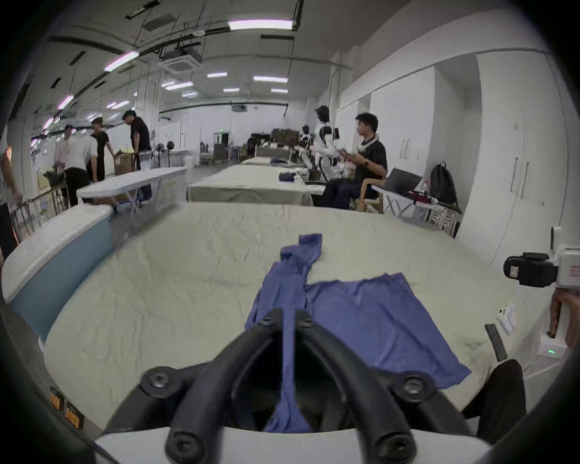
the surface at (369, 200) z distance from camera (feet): 5.6
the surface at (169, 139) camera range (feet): 17.2
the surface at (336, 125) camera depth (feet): 15.7
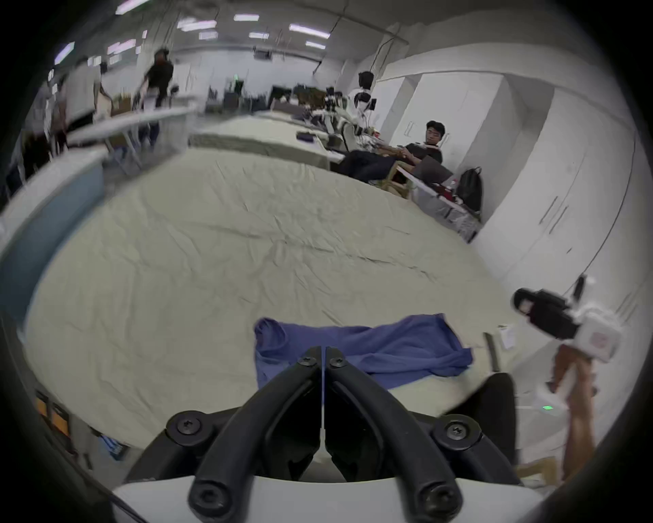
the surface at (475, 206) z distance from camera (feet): 5.3
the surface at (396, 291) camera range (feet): 1.7
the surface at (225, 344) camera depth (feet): 0.9
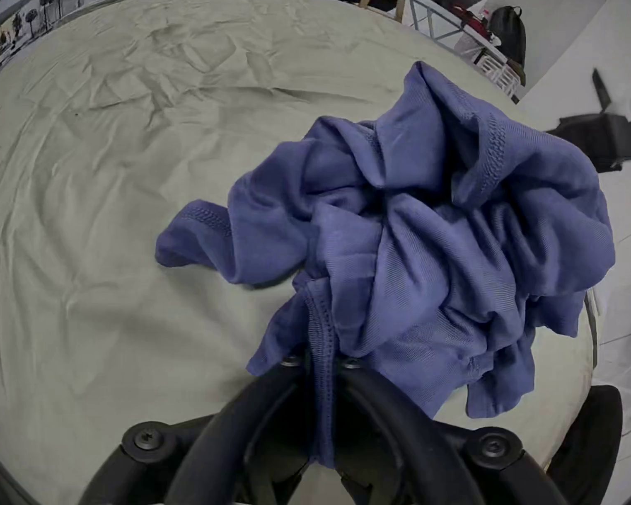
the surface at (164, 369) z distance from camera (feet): 0.3
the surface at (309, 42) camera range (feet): 0.7
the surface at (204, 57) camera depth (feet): 0.5
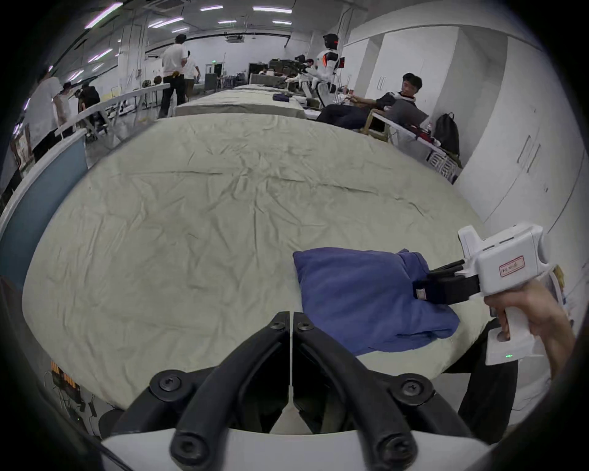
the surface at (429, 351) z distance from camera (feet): 0.6
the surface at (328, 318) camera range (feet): 0.6
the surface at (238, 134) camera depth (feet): 1.8
